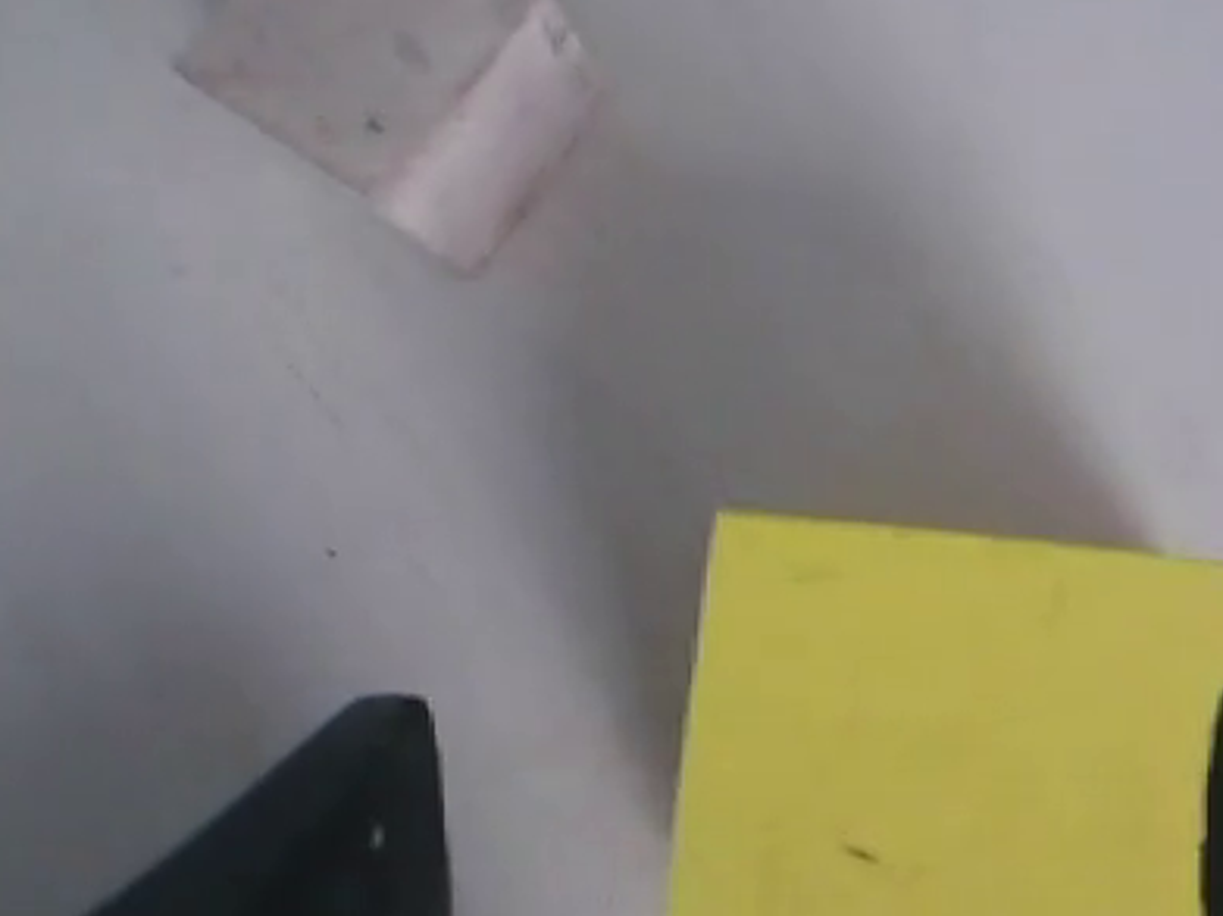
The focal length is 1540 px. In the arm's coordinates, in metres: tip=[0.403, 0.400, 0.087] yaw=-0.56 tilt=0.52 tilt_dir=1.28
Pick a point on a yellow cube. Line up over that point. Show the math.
Yellow cube: pixel (955, 823)
Where the gripper would land: (878, 746)
Gap right in the image ≈ 0.008 m
Gap up in the image ≈ -0.008 m
Image right, in the arm's axes = (cos(yaw), sin(yaw)) = (cos(-0.56), sin(-0.56)) = (0.847, -0.531)
Image up, in the arm's axes = (-sin(yaw), cos(yaw)) = (0.531, 0.847)
Move = gap right * image right + gap up * image up = 0.008 * (0.847, -0.531) + (-0.008) * (0.531, 0.847) = (0.003, -0.011) m
Target = tip + move = (0.403, 0.400) + (0.003, -0.011) = (0.406, 0.389) m
Distance to move = sqrt(0.003^2 + (-0.011)^2) = 0.011 m
Lined up before moving (within 0.02 m)? 0.011 < 0.02, so yes
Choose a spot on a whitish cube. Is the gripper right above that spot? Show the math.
Whitish cube: pixel (389, 64)
Where the gripper would land: (878, 746)
Gap right in the image ≈ -0.074 m
Gap up in the image ≈ 0.092 m
Image right, in the arm's axes = (cos(yaw), sin(yaw)) = (cos(-0.56), sin(-0.56)) = (0.847, -0.531)
Image up, in the arm's axes = (-sin(yaw), cos(yaw)) = (0.531, 0.847)
Move = gap right * image right + gap up * image up = -0.074 * (0.847, -0.531) + 0.092 * (0.531, 0.847) = (-0.014, 0.117) m
Target = tip + move = (0.403, 0.400) + (-0.014, 0.117) = (0.389, 0.517) m
Distance to move = sqrt((-0.014)^2 + 0.117^2) = 0.118 m
Lined up (within 0.02 m)? 0.118 >= 0.02, so no
